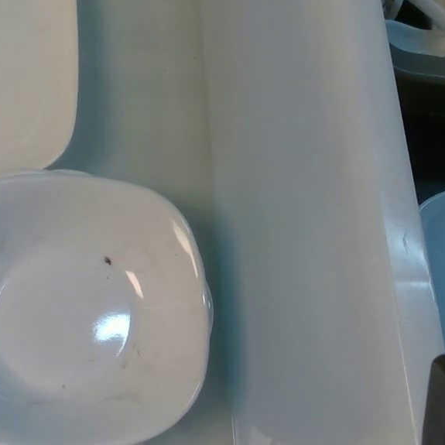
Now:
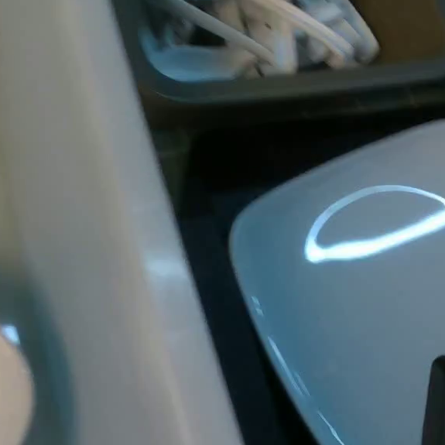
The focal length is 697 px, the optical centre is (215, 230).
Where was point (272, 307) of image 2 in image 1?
hidden
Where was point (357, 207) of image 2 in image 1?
out of view
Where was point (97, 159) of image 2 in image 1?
[346, 100]
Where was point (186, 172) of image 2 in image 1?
hidden
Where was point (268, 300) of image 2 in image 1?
hidden
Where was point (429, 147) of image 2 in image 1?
out of view
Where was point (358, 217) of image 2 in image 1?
out of view
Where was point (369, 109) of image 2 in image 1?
out of view
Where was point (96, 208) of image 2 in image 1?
[328, 148]
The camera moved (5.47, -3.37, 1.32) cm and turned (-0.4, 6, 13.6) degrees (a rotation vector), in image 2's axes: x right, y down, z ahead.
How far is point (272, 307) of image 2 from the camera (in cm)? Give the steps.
Same point in image 1: hidden, so can't triangulate
Estimated depth ≈ 40.9 cm
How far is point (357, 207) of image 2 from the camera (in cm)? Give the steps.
Same point in image 1: out of view, so can't triangulate
Estimated depth ≈ 46.9 cm
